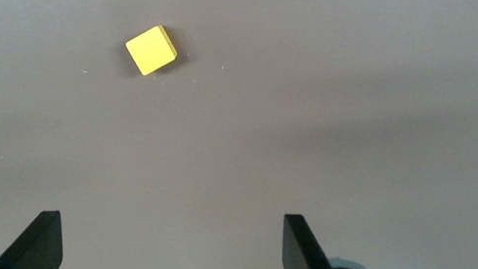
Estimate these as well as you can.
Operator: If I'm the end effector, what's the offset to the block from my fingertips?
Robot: 5.0 cm to the left, 6.8 cm up, 34.5 cm forward
